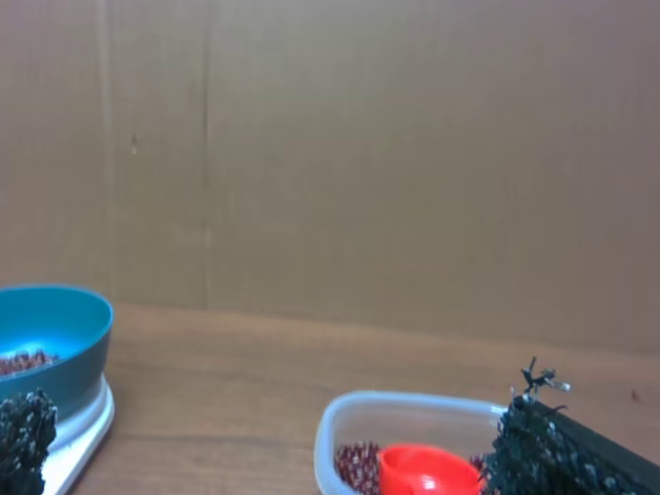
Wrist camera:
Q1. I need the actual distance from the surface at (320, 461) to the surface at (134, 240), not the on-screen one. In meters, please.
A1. 0.453 m

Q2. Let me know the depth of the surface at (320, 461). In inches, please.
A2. 11.4 in

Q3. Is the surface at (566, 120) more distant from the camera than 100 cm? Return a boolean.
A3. false

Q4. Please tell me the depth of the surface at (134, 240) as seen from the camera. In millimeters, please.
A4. 626 mm

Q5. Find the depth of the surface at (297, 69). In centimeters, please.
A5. 55.3 cm

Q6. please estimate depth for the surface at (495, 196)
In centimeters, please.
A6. 59.1 cm

